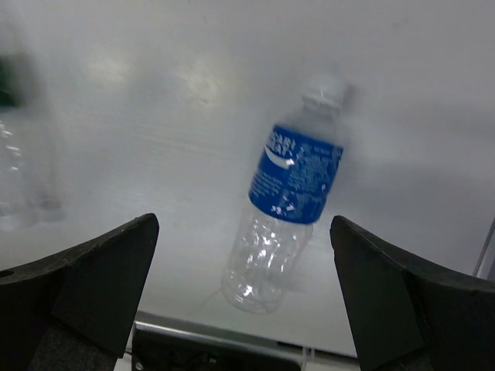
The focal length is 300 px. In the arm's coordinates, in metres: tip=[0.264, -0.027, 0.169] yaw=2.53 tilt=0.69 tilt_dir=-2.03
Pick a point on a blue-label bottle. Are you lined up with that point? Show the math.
Blue-label bottle: pixel (294, 174)
Spot straight below the gripper: (263, 184)
Error right in the picture ~ 0.023 m
Error up in the picture ~ 0.010 m
Picture right, in the arm's axes = (cos(yaw), sin(yaw)) = (cos(2.53), sin(2.53)) = (-0.819, 0.574)
Picture up, in the arm's axes = (-sin(yaw), cos(yaw)) = (-0.574, -0.819)
Move = error right * picture right + error up * picture up = 0.023 * (-0.819, 0.574) + 0.010 * (-0.574, -0.819) = (-0.025, 0.005) m
Target = tip + move = (0.264, -0.027) + (-0.025, 0.005) = (0.239, -0.022) m
Length of the move = sqrt((-0.025)**2 + 0.005**2) = 0.025 m
Lined up (within 0.02 m)? 0.025 >= 0.02, so no
